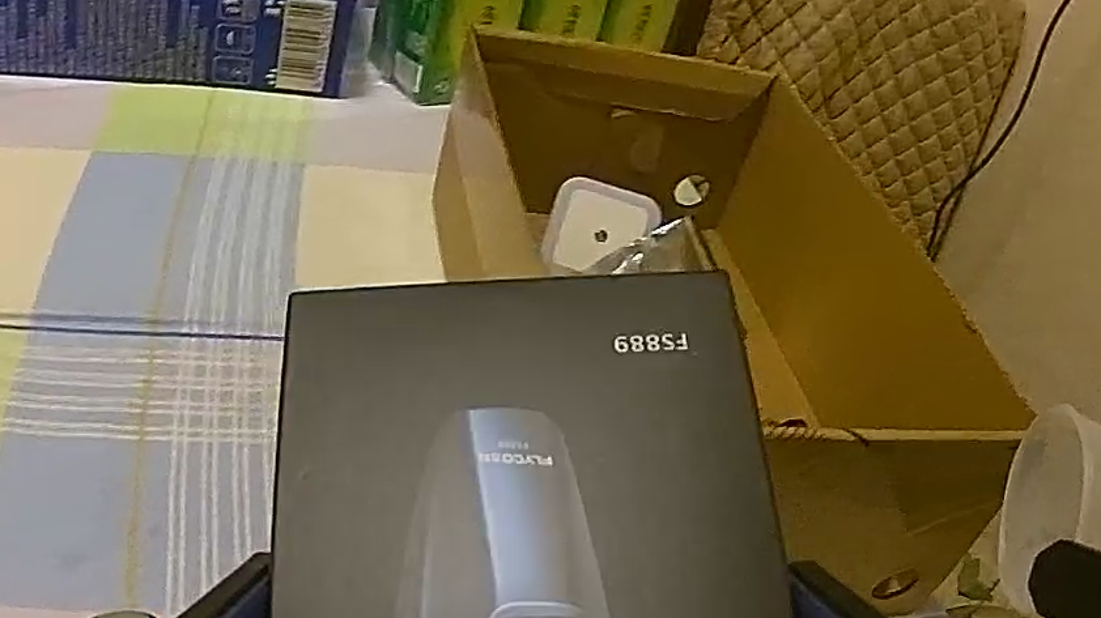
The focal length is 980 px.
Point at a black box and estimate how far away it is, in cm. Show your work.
Location: (531, 582)
Edges: (275, 568), (785, 568)
Apparent size = 785 - 275 = 510 px
Actual size ≈ 7.4 cm
Distance = focal length · actual size / apparent size = 980 · 7.4 / 510 = 14.2 cm
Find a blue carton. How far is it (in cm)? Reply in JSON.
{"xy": [51, 15], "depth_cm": 61.3}
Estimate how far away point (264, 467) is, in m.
0.441
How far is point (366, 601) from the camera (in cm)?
13.3
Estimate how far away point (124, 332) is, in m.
0.481
